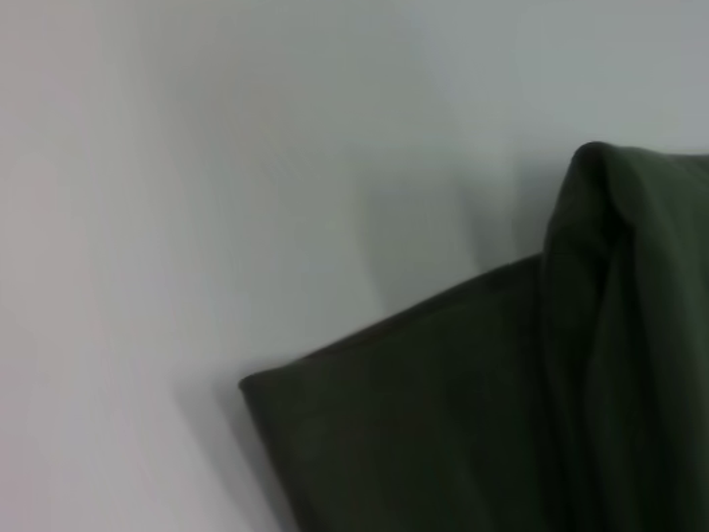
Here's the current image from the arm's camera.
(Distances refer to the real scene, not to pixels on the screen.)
Straight-line distance, the point at column 61, row 359 to the point at column 251, row 415: 0.05 metres.
The point at column 433, row 242 and the point at column 528, row 31 sit about 0.12 metres from each other.
The image puts the point at column 390, row 157 at a depth of 0.26 metres.
The direct distance between the point at column 698, row 386 and the point at column 390, row 157 works out to 0.11 metres.
The distance between the lens and the point at column 433, row 242 is 0.26 metres.
